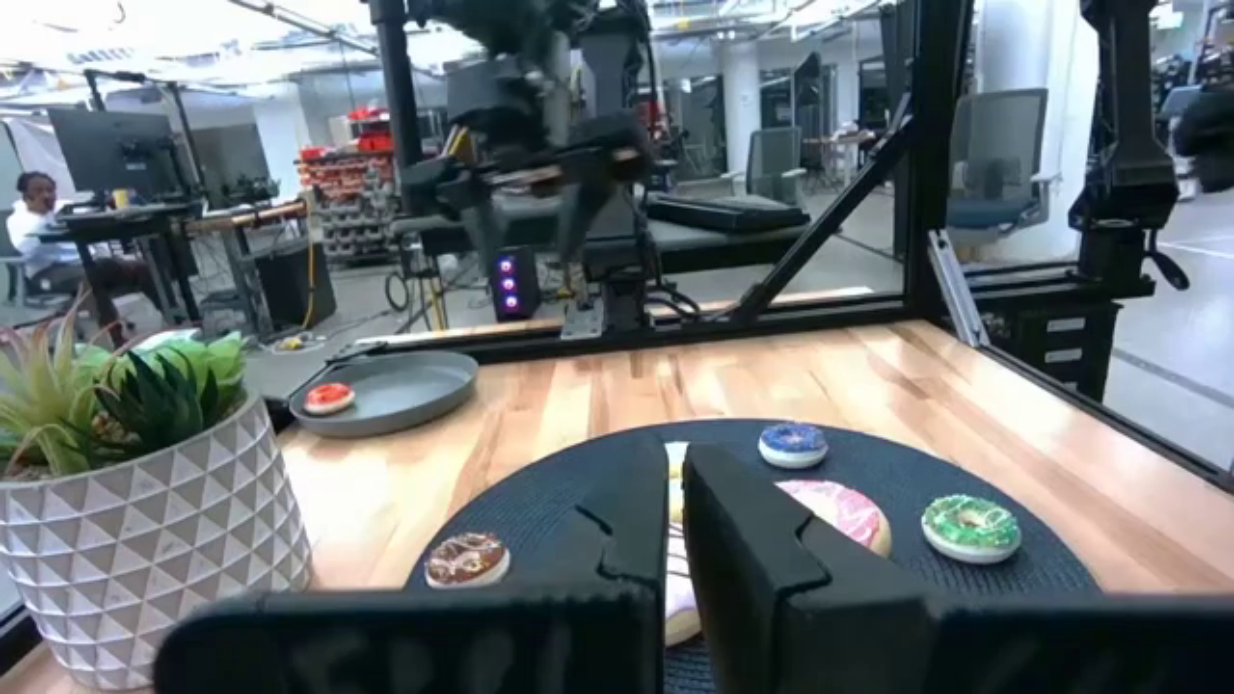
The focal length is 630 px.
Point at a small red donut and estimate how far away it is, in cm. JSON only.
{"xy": [330, 398], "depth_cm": 65.7}
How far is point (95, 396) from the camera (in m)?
0.338
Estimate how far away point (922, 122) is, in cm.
69.1
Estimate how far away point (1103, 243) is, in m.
0.764
